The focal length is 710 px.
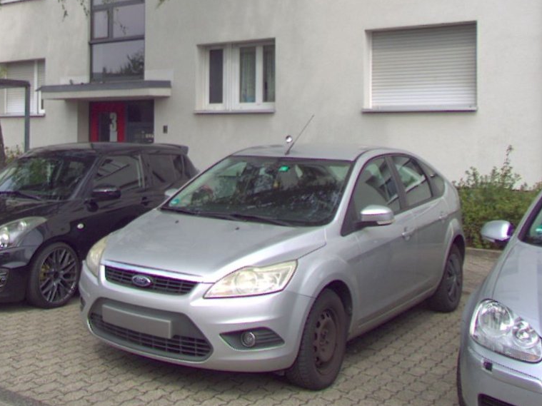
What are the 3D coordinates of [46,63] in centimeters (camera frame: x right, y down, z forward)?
(-518, -310, 1572)

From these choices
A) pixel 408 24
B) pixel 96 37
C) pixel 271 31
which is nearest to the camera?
pixel 408 24

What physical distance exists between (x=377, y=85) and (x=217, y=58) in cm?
349

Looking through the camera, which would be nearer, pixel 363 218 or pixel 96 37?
pixel 363 218

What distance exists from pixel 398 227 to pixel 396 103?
7072mm

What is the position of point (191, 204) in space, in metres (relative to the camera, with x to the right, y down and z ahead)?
(-0.66, 0.02, 5.80)

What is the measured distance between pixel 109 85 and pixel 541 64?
7599mm

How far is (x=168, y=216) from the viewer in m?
5.21

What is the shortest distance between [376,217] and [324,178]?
108 inches

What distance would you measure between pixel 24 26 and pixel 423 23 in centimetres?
940

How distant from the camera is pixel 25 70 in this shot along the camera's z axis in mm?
16458

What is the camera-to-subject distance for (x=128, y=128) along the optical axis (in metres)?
15.1

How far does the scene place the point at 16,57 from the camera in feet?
53.1

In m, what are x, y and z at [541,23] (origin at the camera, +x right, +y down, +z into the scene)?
(3.77, -2.52, 10.82)

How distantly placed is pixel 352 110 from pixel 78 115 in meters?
6.39

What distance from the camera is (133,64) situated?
55.7ft

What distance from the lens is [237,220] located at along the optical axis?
5094 mm

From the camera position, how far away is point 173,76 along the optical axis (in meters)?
14.0

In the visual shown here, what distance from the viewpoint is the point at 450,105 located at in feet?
38.7

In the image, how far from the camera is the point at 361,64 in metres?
12.1

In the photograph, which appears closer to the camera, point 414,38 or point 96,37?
point 414,38

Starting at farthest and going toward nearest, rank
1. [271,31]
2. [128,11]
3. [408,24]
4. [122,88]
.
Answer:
[128,11] → [122,88] → [271,31] → [408,24]

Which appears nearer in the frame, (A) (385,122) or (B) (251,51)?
(A) (385,122)
